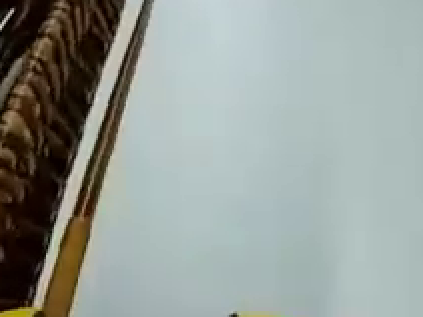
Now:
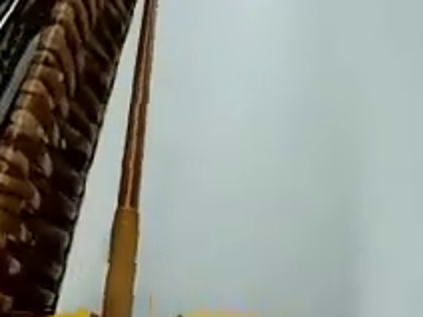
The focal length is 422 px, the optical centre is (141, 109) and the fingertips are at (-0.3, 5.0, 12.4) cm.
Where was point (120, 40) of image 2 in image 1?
[102, 57]
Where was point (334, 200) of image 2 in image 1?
[300, 210]
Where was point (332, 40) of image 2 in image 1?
[304, 62]
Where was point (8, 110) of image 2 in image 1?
out of view
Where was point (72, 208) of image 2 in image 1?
[52, 210]
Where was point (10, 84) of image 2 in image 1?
out of view
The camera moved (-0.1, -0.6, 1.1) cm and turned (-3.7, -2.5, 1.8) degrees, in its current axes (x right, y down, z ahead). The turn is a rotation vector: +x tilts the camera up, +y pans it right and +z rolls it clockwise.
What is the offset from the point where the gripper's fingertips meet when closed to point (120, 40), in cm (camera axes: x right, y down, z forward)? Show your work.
In image 1: (102, 57)
Lens distortion: small
Without the rotation = (102, 57) rotated by (3.7, 2.5, -1.8) degrees = (118, 30)
Parallax in y = 30 - 40 = -10 px
Pixels from centre = 30 - 109 = -79 px
Depth = (focal length × move down - pixels from centre × move ahead) / parallax = (422 × (-0.6) - (-79) × 1.1) / (-10) = (-253.2 - (-86.9)) / (-10) = -166.3 / (-10) = 16.6 cm
Right of the camera = (x - centre x) × depth / focal length = (120 - 141) × 16.6 / 422 = -0.8 cm
Down from the camera = (y - centre y) × depth / focal length = (40 - 109) × 16.6 / 422 = -2.7 cm
From the fingertips = (right, down, depth) - fingertips = (-0.8, -2.7, 16.6) - (-0.3, 5.0, 12.4) = (-0.5, -7.7, 4.2) cm
Between the fingers? no
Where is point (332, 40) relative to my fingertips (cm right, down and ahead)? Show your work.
In image 1: (304, 62)
Lens distortion: too large to triangulate
Estimated depth ≈ 16.8 cm
Right of the camera ≈ 8.3 cm
Down from the camera ≈ -3.0 cm
From the fingertips = (right, down, depth) - fingertips = (8.3, -3.0, 16.8) - (-0.3, 5.0, 12.4) = (8.6, -8.0, 4.4) cm
Between the fingers? no
